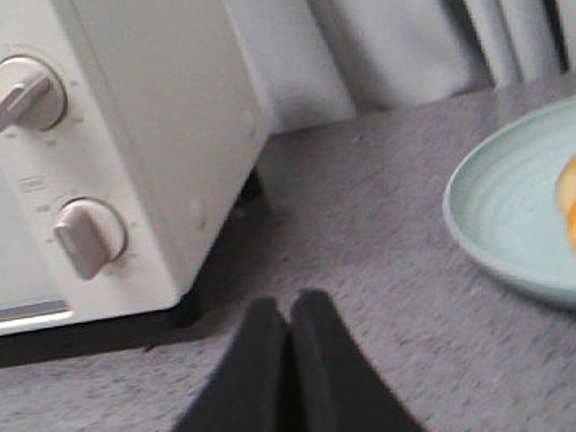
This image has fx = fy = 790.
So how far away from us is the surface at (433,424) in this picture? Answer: Approx. 33 centimetres.
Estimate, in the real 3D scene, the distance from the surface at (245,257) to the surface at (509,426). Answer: Approx. 22 centimetres.
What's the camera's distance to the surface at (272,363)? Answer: Approx. 9 centimetres.
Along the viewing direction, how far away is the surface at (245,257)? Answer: Approx. 50 centimetres.
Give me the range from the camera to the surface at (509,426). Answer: Approx. 31 centimetres.
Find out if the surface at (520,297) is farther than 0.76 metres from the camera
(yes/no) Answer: No.
